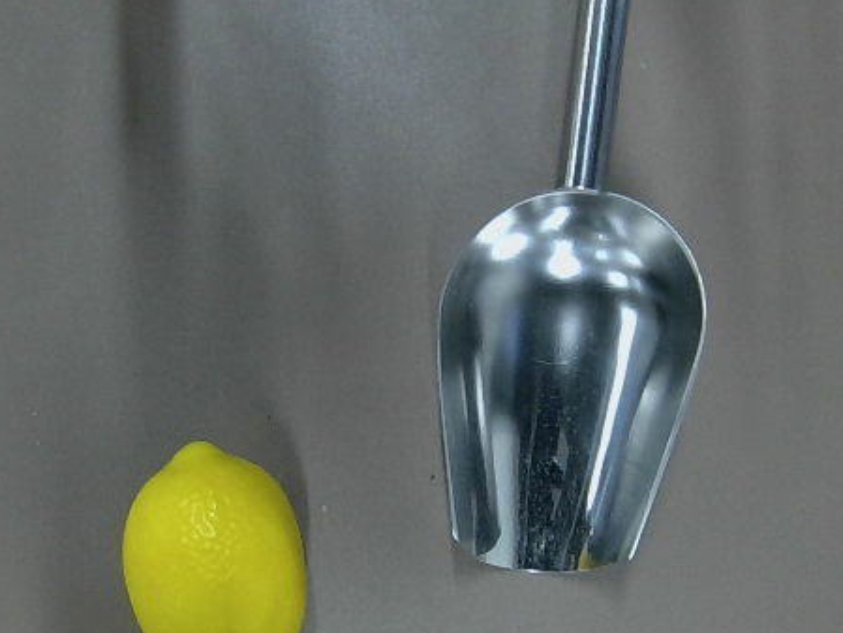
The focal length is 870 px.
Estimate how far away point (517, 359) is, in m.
0.326
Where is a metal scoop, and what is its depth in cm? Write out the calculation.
Location: (571, 303)
Edges: (455, 267), (695, 267)
Size in pixels = 695 - 455 = 240 px
True size ≈ 8.6 cm
Distance from the camera = focal length * true size / size in pixels = 870 * 8.6 / 240 = 31.2 cm
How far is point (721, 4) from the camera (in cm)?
35.7
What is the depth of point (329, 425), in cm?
35.5
